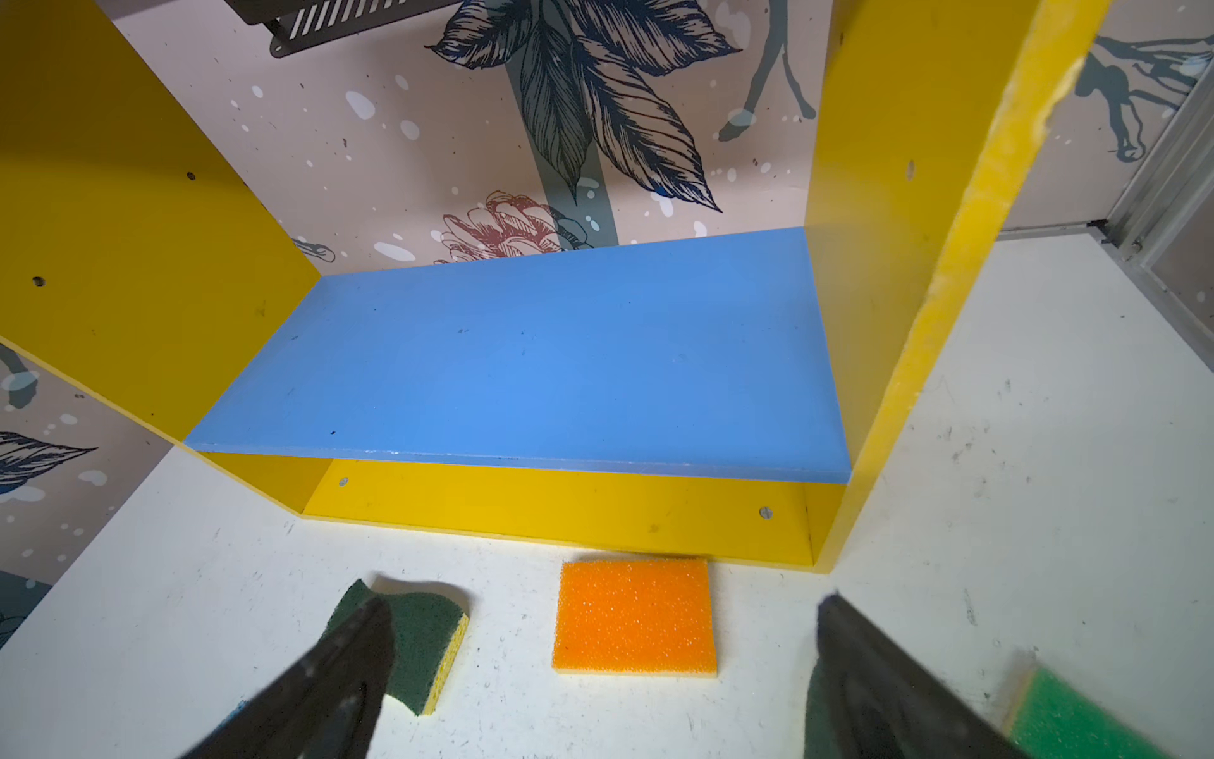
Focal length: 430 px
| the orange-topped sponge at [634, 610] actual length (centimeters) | 11.2 |
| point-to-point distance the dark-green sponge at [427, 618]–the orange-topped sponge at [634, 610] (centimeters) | 16.6 |
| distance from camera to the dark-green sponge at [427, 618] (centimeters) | 33.9 |
